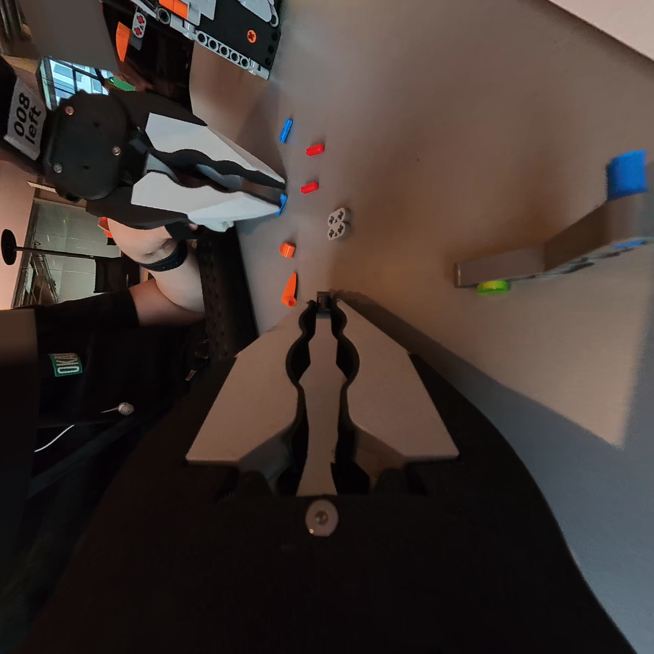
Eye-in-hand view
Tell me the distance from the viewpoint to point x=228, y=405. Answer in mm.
The distance from the camera to point x=228, y=405 is 77 mm.

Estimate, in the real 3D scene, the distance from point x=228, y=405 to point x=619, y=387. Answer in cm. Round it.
A straight line from point x=228, y=405 to point x=619, y=387 would be 10 cm long.

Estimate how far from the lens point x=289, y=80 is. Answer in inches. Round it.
The range from the camera to point x=289, y=80 is 8 in.

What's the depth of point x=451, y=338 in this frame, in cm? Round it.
Relative to the camera, point x=451, y=338 sits at a depth of 10 cm.

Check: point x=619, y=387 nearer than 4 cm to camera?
No

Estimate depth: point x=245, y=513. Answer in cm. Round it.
Along the camera's viewing axis, point x=245, y=513 is 5 cm out.

